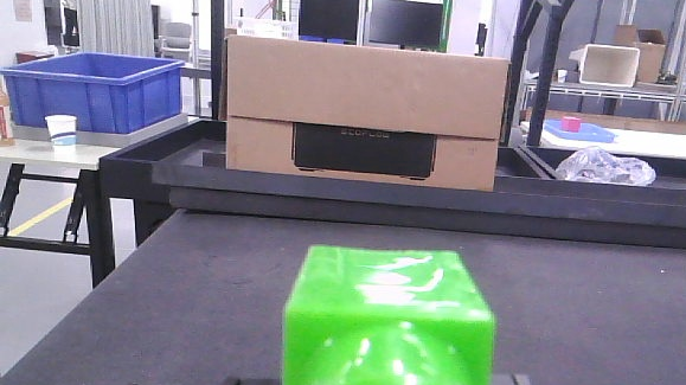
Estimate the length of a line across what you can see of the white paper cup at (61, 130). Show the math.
Physical size ≈ 6.9 cm
Edges: (61, 115), (61, 145)
Size in the image = 145 − 115 = 30 px
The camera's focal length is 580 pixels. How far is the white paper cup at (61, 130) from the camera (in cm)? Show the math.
Distance from the camera = focal length × physical size / size in the image = 580 × 6.9 / 30 = 133.4 cm
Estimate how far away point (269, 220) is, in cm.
96.9
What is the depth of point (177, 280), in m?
0.747
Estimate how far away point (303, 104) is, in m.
0.941
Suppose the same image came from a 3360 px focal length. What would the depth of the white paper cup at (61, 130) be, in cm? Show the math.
Distance from the camera = focal length × physical size / size in the image = 3360 × 6.9 / 30 = 772.8 cm
